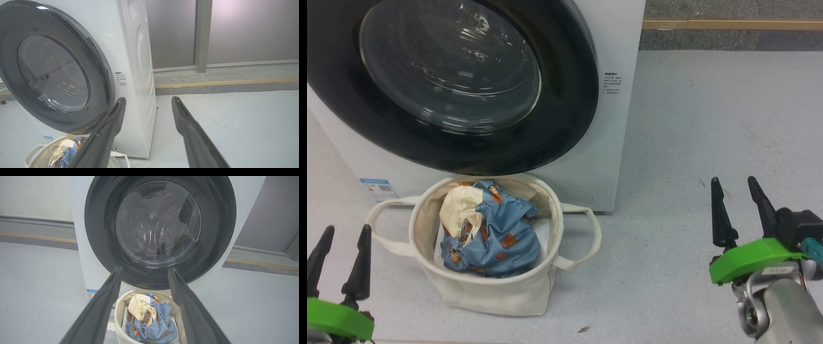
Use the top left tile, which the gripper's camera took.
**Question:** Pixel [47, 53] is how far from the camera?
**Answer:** 429 millimetres.

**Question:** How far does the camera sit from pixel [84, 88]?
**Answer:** 473 millimetres.

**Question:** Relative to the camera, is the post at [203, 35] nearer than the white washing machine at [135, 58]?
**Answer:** No.

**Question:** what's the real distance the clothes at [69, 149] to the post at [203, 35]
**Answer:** 1305 millimetres.

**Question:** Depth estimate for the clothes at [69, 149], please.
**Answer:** 449 millimetres.

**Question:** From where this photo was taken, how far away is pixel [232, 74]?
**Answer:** 1147 millimetres.

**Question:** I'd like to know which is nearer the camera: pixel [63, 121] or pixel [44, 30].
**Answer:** Pixel [44, 30].

